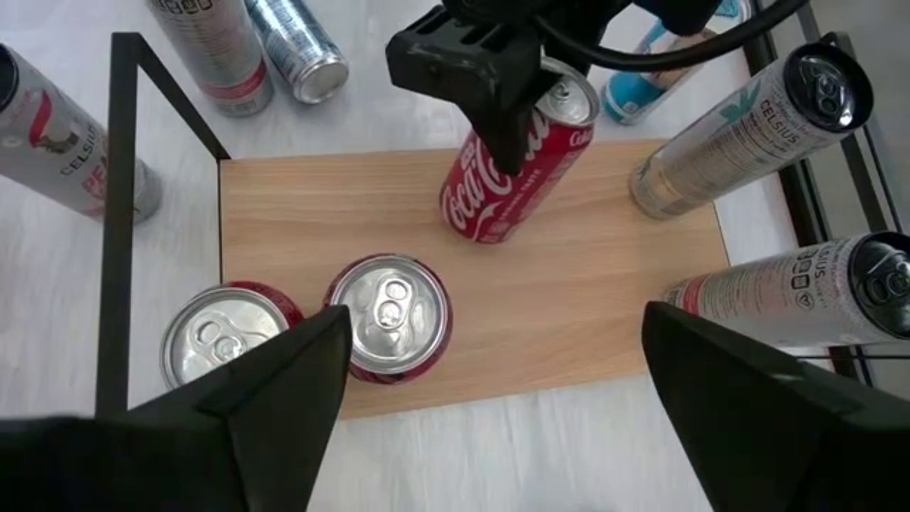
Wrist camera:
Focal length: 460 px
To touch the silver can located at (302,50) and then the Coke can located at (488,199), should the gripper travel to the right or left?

right

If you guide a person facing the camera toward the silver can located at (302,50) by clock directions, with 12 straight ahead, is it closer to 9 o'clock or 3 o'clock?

3 o'clock

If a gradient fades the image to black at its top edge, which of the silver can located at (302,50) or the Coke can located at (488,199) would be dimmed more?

the silver can

